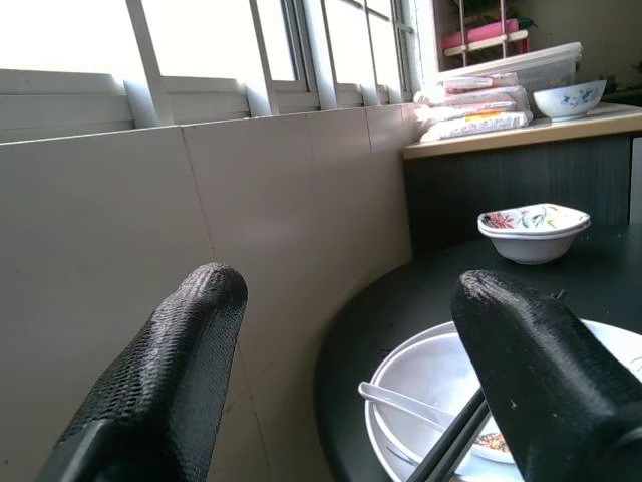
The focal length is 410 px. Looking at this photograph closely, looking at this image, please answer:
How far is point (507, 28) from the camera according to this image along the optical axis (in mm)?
1159

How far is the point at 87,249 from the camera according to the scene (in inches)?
9.88

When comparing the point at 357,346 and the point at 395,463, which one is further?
the point at 357,346

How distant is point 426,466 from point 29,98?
14.24 inches

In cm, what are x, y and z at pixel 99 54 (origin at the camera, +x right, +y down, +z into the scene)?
(-20.0, -16.9, 36.5)

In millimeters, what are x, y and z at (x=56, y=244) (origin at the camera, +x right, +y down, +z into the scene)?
(-153, 2, 234)

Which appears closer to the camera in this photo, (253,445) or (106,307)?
(106,307)

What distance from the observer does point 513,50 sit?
3.919 feet

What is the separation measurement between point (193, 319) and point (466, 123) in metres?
0.87

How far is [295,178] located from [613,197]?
0.58 metres

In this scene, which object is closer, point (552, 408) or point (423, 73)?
point (552, 408)

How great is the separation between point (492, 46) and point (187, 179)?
46.60 inches

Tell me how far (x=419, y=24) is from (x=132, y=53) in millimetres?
1039

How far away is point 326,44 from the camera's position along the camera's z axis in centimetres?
68.6

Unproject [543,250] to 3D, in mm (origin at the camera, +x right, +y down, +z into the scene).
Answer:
(297, 12, 537)

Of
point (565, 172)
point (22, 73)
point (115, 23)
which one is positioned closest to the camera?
point (22, 73)

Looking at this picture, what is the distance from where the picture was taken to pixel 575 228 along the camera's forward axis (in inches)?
20.51

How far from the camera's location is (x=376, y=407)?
0.26 metres

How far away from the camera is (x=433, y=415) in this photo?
0.26 m

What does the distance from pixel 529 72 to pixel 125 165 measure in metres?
0.96

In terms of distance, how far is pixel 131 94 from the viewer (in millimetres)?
368

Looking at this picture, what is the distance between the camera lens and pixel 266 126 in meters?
0.42

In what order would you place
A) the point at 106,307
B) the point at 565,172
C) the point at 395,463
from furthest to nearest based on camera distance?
the point at 565,172, the point at 106,307, the point at 395,463
